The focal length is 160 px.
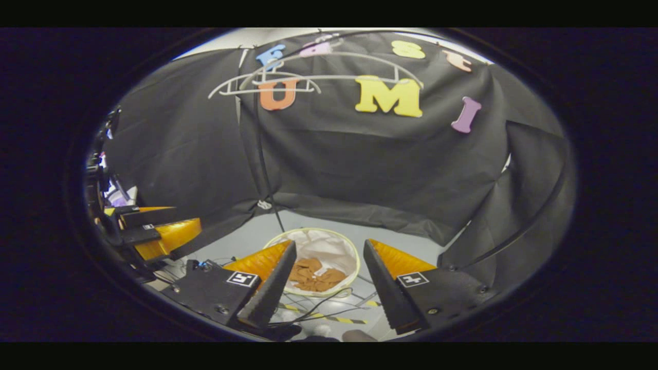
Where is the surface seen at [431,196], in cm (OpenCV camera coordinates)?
(68.5, -0.6, 87.2)

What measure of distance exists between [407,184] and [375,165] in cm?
26.0

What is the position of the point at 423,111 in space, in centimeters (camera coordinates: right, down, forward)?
(48.9, -50.6, 55.6)

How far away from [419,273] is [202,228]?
56.77 inches

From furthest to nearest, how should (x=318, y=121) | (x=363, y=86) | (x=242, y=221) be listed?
(x=242, y=221) > (x=318, y=121) > (x=363, y=86)

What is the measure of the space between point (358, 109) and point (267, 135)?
0.704 metres

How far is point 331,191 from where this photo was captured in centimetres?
120.4

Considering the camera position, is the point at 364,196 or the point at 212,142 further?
the point at 364,196

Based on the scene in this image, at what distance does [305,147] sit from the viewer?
3.295ft

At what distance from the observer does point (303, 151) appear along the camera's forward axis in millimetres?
1029

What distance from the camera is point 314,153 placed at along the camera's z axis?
1016 mm

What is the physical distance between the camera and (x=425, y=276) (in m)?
0.068

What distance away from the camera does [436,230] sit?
0.898m

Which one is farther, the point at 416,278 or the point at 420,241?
the point at 420,241

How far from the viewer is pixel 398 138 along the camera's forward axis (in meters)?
0.736

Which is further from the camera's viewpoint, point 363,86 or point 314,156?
point 314,156

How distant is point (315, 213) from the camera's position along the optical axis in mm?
1240

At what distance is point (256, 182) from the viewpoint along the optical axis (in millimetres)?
1014

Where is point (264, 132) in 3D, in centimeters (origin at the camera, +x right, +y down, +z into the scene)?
(-48.9, -55.6, 100.8)

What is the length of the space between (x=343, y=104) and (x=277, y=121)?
1.580ft

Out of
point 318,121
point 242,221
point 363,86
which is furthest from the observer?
point 242,221

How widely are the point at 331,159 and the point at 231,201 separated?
34.37 inches

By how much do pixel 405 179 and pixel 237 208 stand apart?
130.9cm
